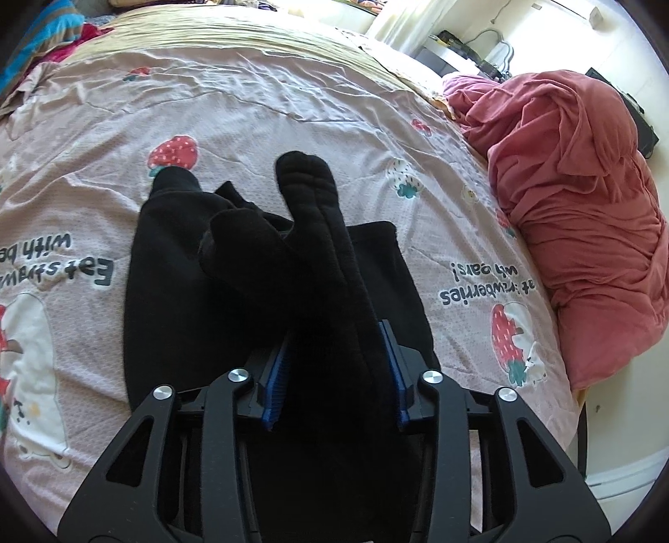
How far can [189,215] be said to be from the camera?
14.4 centimetres

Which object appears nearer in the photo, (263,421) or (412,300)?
(263,421)

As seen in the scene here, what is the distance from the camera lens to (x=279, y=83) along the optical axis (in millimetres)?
345

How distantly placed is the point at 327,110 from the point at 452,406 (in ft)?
1.367

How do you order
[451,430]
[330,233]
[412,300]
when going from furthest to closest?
[412,300] → [330,233] → [451,430]

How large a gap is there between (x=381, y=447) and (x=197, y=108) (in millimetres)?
386

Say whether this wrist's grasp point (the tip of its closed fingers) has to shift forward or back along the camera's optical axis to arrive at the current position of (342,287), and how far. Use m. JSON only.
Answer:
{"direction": "back", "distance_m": 0.031}

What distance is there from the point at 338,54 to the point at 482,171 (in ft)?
1.818

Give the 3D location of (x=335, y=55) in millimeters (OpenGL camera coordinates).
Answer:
(4, 632, -582)

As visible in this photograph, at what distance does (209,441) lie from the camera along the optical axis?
48 mm

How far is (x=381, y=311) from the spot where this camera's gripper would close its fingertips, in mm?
79

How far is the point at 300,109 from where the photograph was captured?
328 mm

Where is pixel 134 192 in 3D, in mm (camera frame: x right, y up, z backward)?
(-186, 69, -181)

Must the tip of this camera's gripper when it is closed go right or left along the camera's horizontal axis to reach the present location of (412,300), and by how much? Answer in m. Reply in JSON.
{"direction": "right", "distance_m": 0.067}

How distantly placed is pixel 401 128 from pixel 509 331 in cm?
38.2

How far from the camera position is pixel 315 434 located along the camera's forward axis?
0.379 feet

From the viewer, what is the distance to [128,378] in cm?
10.6

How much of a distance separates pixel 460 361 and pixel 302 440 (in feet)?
0.615

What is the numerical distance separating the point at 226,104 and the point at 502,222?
0.528m

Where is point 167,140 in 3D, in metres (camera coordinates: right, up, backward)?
(-0.187, 0.142, -0.219)

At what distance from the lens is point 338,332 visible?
9.9 cm

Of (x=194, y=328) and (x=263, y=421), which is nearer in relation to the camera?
(x=263, y=421)

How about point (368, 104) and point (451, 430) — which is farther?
point (368, 104)

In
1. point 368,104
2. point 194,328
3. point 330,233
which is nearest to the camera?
point 330,233

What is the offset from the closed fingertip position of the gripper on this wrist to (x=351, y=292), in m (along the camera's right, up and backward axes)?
(0.007, 0.024, 0.029)

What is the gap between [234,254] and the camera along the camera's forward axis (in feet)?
0.323

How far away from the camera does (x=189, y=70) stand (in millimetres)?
281
